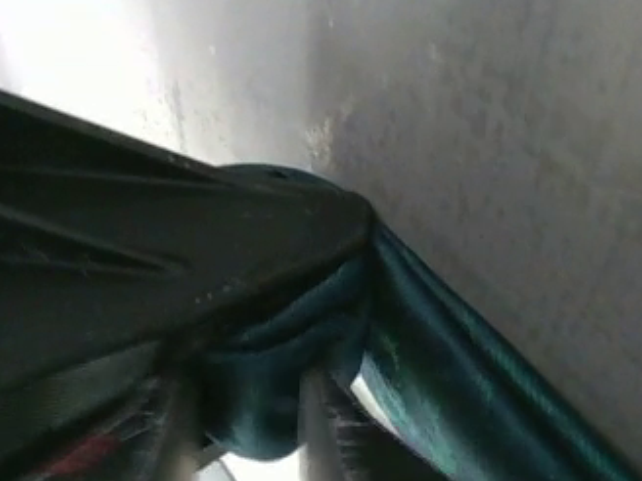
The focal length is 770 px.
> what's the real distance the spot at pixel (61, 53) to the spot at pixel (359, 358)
20.8 cm
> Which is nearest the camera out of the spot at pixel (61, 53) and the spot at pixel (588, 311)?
the spot at pixel (588, 311)
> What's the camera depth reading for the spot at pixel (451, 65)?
10.7 cm
